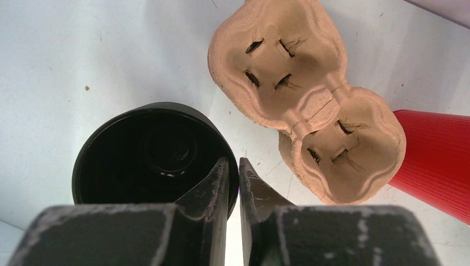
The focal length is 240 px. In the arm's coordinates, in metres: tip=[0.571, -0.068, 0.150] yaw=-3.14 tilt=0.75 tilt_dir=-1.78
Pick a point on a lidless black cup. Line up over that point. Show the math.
Lidless black cup: pixel (151, 153)
Going straight down, the gripper lands at: (212, 132)
Error right in the picture ≈ -0.061 m
Error up in the picture ≈ -0.009 m
Picture right, in the arm's axes = (cos(yaw), sin(yaw)) = (cos(-3.14), sin(-3.14)) = (-1.000, -0.002)
Picture up, in the arm's axes = (-sin(yaw), cos(yaw)) = (0.002, -1.000)
Move = error right × picture right + error up × picture up = -0.061 × (-1.000, -0.002) + (-0.009) × (0.002, -1.000) = (0.061, 0.009) m
New position = tip + move = (0.571, -0.068) + (0.061, 0.009) = (0.632, -0.059) m
Distance to move = √(0.061² + 0.009²) = 0.062 m
Lined up before the move (within 0.02 m)? 0.062 ≥ 0.02, so no
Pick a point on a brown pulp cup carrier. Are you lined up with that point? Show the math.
Brown pulp cup carrier: pixel (278, 59)
Going straight down, the gripper lands at: (212, 132)
Error right in the picture ≈ 0.062 m
Error up in the picture ≈ 0.078 m
Picture right, in the arm's axes = (cos(yaw), sin(yaw)) = (cos(-3.14), sin(-3.14)) = (-1.000, -0.002)
Picture up, in the arm's axes = (-sin(yaw), cos(yaw)) = (0.002, -1.000)
Move = error right × picture right + error up × picture up = 0.062 × (-1.000, -0.002) + 0.078 × (0.002, -1.000) = (-0.062, -0.078) m
New position = tip + move = (0.571, -0.068) + (-0.062, -0.078) = (0.509, -0.146) m
Distance to move = √((-0.062)² + (-0.078)²) = 0.100 m
Lined up (within 0.02 m)? 0.100 ≥ 0.02, so no
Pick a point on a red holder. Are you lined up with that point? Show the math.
Red holder: pixel (433, 174)
Going straight down, the gripper lands at: (212, 132)
Error right in the picture ≈ 0.211 m
Error up in the picture ≈ -0.036 m
Picture right, in the arm's axes = (cos(yaw), sin(yaw)) = (cos(-3.14), sin(-3.14)) = (-1.000, -0.002)
Picture up, in the arm's axes = (-sin(yaw), cos(yaw)) = (0.002, -1.000)
Move = error right × picture right + error up × picture up = 0.211 × (-1.000, -0.002) + (-0.036) × (0.002, -1.000) = (-0.211, 0.036) m
New position = tip + move = (0.571, -0.068) + (-0.211, 0.036) = (0.360, -0.032) m
Distance to move = √((-0.211)² + 0.036²) = 0.214 m
Lined up (within 0.02 m)? 0.214 ≥ 0.02, so no
